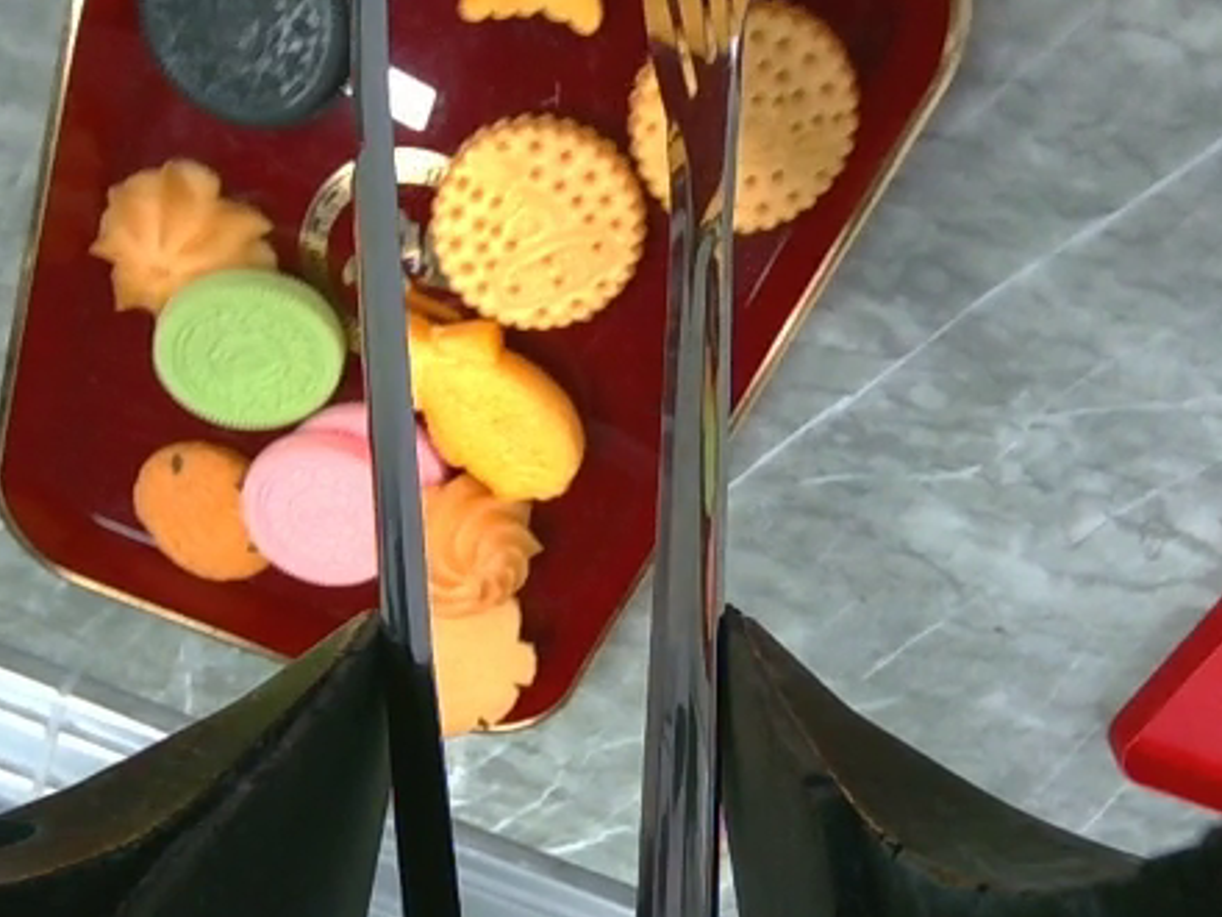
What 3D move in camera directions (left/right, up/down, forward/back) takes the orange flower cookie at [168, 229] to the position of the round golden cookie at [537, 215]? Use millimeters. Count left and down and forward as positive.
-86, 0, -10
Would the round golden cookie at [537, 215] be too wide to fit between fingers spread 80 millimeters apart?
nope
